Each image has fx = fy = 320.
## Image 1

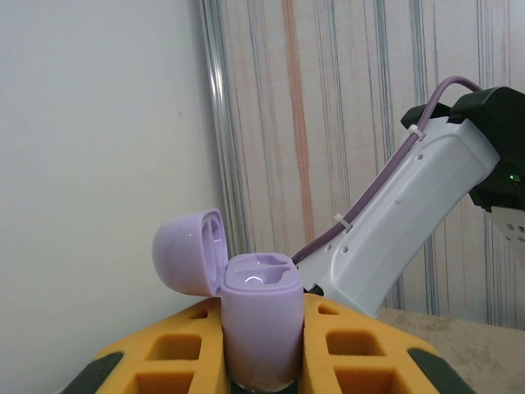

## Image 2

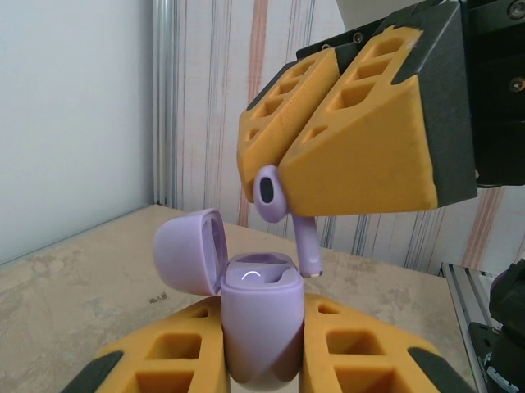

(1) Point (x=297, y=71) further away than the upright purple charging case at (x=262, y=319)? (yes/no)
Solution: Yes.
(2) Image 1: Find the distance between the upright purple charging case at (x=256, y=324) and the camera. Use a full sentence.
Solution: The distance between the lens and the upright purple charging case at (x=256, y=324) is 2.7 inches.
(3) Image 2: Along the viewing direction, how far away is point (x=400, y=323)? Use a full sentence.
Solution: Point (x=400, y=323) sits 18.9 inches from the camera.
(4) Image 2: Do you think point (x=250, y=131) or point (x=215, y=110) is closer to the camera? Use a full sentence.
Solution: Between point (x=250, y=131) and point (x=215, y=110), the one that comes first in depth is point (x=250, y=131).
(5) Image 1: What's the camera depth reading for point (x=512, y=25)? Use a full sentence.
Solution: The camera depth at point (x=512, y=25) is 23.2 inches.
